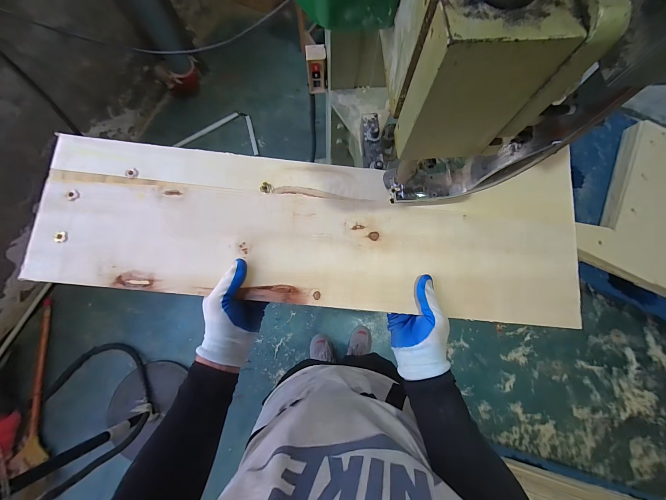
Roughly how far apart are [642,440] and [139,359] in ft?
7.705

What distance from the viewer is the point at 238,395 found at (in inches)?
49.85

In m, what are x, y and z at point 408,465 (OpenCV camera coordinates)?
(0.079, 0.226, 0.293)

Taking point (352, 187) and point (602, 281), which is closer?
point (352, 187)

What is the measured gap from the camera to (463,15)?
0.525 ft

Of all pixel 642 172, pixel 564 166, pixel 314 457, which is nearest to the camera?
pixel 314 457

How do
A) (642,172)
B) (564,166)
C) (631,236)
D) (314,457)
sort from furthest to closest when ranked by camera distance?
(642,172) → (631,236) → (564,166) → (314,457)

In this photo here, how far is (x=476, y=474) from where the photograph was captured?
32.4cm

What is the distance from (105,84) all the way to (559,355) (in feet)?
8.265

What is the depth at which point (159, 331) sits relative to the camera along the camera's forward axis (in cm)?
136.4

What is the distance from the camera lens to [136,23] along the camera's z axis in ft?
4.418

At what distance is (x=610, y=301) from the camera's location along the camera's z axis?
1403 mm

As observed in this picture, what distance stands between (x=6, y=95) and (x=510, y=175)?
1.690 m

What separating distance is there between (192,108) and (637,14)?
77.72 inches

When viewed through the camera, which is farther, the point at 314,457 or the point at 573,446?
the point at 573,446

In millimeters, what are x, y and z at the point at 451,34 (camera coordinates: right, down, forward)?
(66, -120, 157)

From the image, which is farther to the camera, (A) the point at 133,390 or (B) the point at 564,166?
(A) the point at 133,390

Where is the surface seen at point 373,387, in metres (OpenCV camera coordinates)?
(0.078, 0.265, 0.541)

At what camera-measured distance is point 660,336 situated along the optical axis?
1.357 metres

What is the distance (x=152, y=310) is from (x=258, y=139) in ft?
3.501

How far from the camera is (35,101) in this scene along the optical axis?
1175 mm

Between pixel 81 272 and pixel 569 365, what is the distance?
5.973 feet

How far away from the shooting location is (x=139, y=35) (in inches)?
54.20
